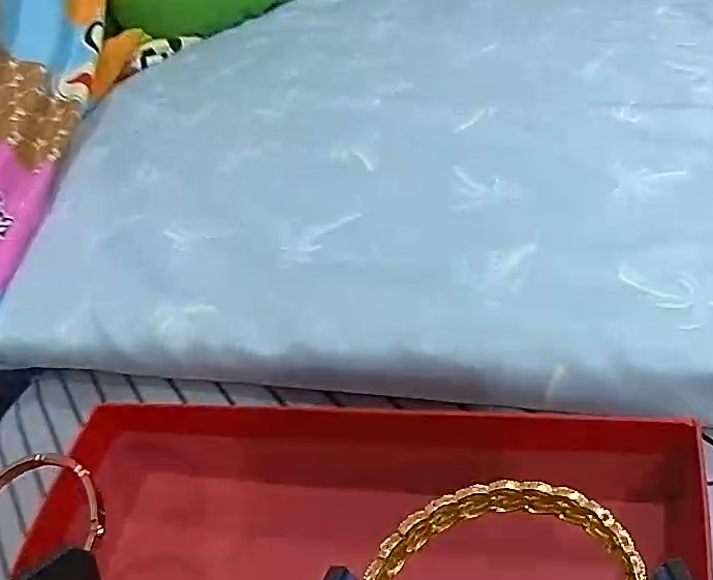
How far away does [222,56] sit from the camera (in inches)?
26.71

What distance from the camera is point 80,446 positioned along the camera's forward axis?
24.6 centimetres

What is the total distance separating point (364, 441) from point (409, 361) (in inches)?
1.61

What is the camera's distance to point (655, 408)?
0.211m

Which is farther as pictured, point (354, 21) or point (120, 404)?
point (354, 21)

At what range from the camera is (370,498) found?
0.239 m

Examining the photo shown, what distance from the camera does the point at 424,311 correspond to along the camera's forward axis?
0.268 meters

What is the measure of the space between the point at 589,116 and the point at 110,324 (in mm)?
300

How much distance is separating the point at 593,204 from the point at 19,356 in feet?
1.115

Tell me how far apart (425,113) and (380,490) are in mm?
267

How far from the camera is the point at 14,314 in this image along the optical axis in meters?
0.375

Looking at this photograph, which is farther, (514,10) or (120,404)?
(514,10)

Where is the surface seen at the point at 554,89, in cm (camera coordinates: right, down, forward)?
(12.7, -14.1, 41.1)

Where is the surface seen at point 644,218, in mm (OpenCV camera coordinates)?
(133, -38, 282)

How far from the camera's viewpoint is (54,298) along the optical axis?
36.6cm

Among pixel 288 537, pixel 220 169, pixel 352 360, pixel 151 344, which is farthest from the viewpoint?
pixel 220 169

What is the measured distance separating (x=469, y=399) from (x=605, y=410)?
52 mm

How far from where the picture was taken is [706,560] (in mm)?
141

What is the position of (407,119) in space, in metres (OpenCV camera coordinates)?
(0.030, -0.113, 0.416)

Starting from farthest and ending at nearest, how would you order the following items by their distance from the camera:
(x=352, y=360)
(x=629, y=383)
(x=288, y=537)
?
(x=352, y=360)
(x=288, y=537)
(x=629, y=383)

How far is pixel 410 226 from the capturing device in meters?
0.318

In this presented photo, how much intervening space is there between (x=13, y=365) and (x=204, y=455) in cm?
19.2
